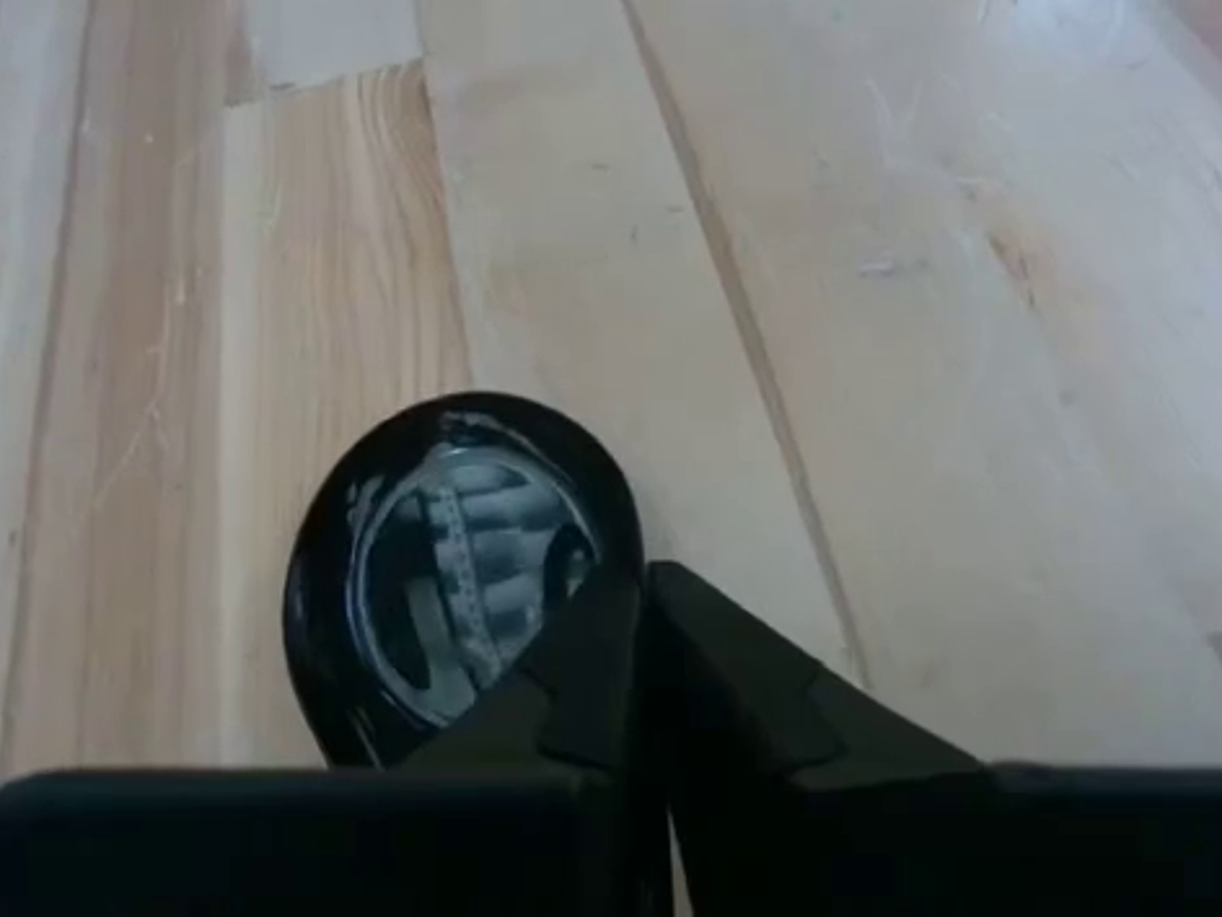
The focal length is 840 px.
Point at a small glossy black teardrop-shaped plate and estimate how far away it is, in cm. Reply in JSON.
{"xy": [472, 511], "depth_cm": 11.9}
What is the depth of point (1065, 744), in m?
0.103
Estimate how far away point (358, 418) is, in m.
0.140
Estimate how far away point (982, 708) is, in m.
0.106
